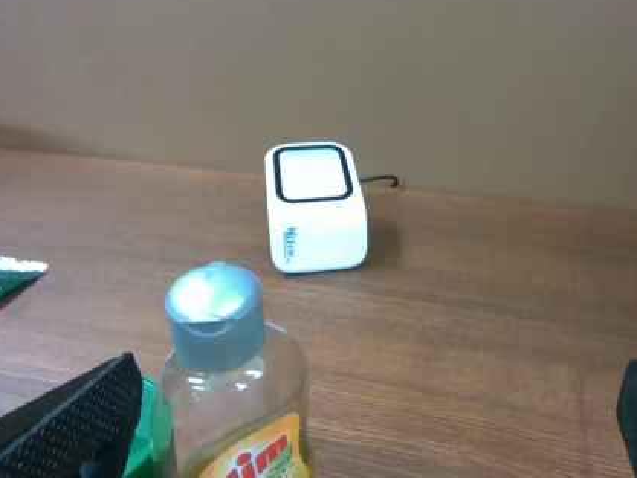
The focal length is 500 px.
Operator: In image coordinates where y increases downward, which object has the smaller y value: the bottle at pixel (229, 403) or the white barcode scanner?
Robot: The white barcode scanner
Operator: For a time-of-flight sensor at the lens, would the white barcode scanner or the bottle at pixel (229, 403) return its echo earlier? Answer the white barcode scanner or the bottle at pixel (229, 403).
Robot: The bottle
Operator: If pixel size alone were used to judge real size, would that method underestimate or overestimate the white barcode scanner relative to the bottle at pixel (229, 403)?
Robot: Underestimate
